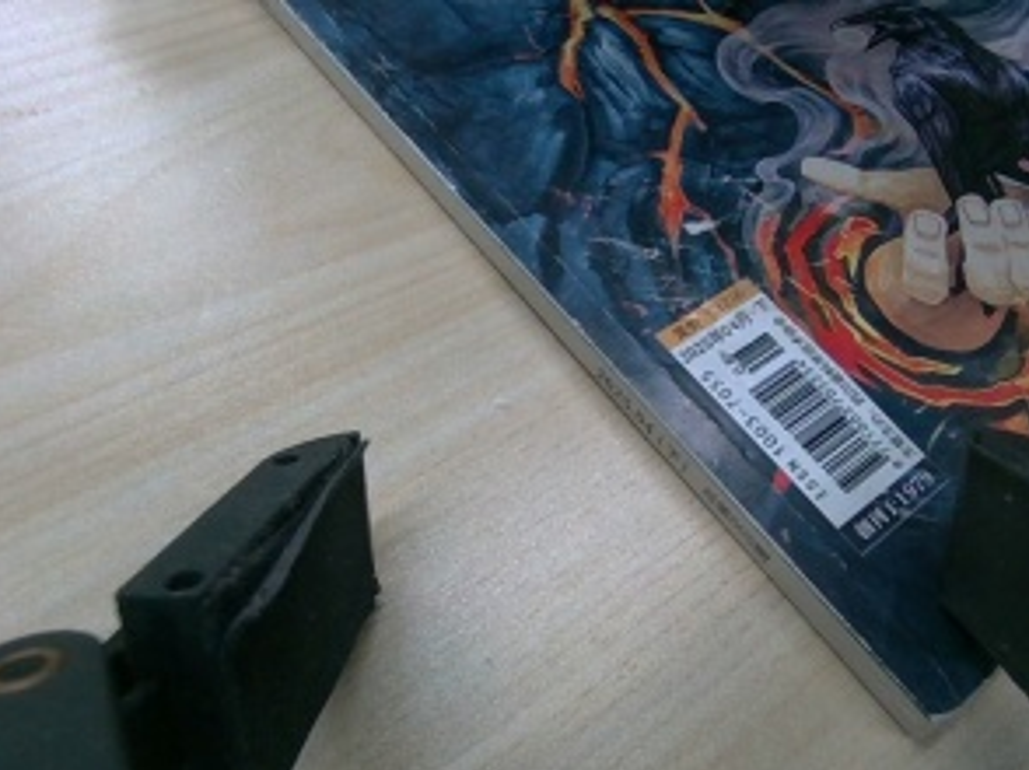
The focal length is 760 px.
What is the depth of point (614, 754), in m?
0.10
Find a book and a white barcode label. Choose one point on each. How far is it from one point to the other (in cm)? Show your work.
Book: pixel (873, 225), depth ~ 13.4 cm
White barcode label: pixel (750, 358), depth ~ 11.7 cm
Offset across the image ~ 3.5 cm
Depth offset = 13.4 - 11.7 = 1.7 cm
Straight-line distance = sqrt(offset across the image**2 + depth offset**2) = sqrt(3.5**2 + 1.7**2) = 3.9 cm
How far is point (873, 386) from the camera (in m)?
0.12
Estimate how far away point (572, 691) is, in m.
0.10
